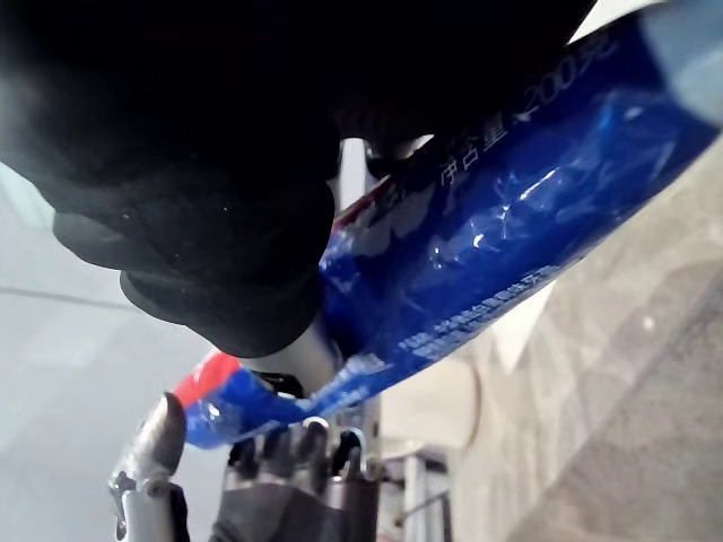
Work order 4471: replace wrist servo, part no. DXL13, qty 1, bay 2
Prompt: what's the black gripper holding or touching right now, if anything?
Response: It's holding a shiny blue tube with white printed text and a bit of red at one end.

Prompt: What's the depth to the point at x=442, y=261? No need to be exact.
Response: 0.08 meters

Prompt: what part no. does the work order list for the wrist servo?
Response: The wrist servo's part number is DXL13.

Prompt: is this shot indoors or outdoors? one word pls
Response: Indoors

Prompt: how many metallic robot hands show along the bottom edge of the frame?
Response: There is one metallic robot hand along the bottom edge.

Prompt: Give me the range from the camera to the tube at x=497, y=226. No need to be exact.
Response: 0.07 meters

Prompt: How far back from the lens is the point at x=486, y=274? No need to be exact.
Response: 0.08 meters

